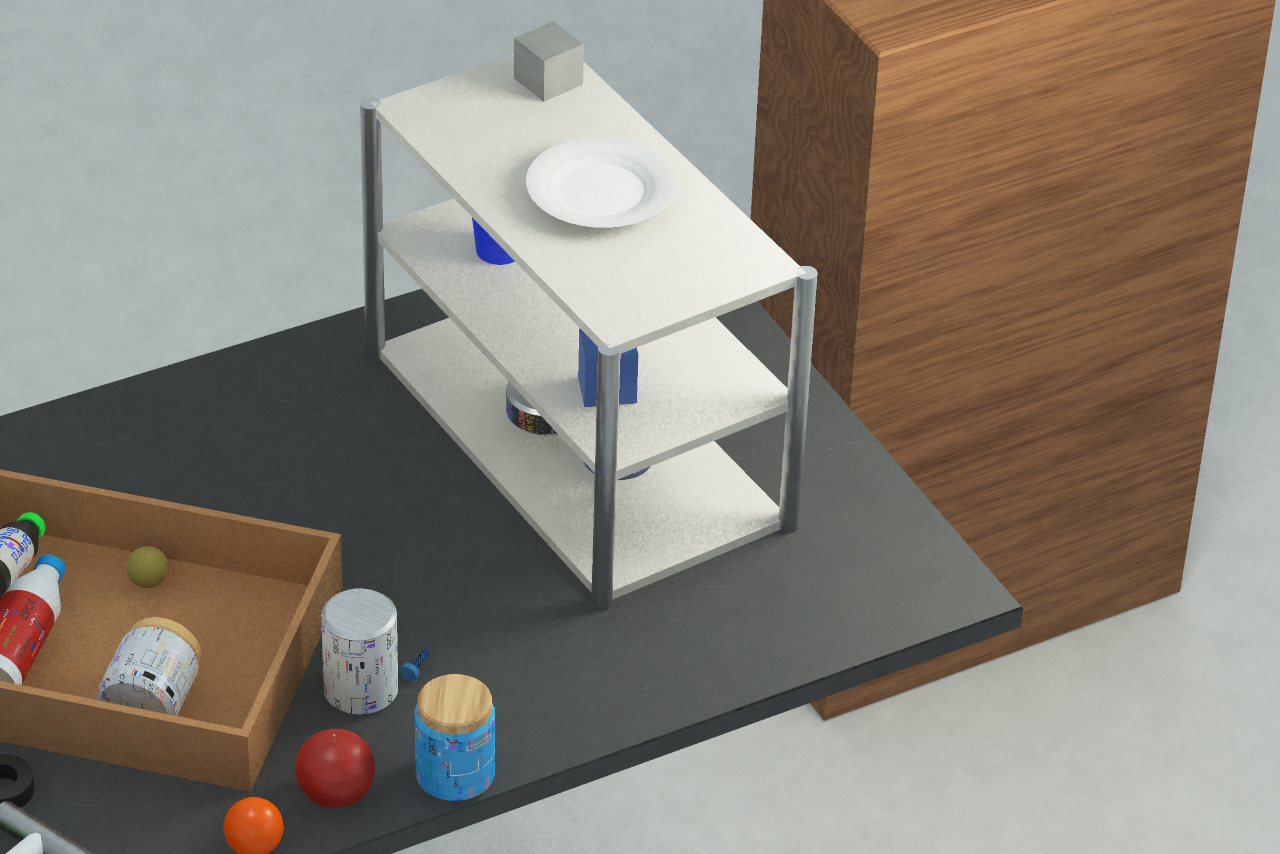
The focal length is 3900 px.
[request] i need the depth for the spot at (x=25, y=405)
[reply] 17.9 feet
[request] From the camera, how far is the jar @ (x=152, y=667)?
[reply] 12.5 feet
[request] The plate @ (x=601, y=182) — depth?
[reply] 13.0 feet
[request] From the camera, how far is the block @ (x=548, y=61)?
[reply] 13.3 feet
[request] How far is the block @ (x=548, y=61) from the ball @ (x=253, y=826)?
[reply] 2.9 feet
